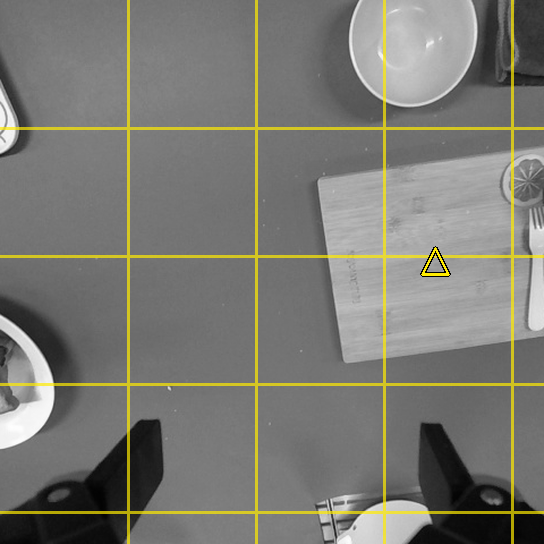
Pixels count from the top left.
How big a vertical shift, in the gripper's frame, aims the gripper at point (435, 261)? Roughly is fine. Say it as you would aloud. Three centimetres up
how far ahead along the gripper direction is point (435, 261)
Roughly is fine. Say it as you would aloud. Thirty-six centimetres
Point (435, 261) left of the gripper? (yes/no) No
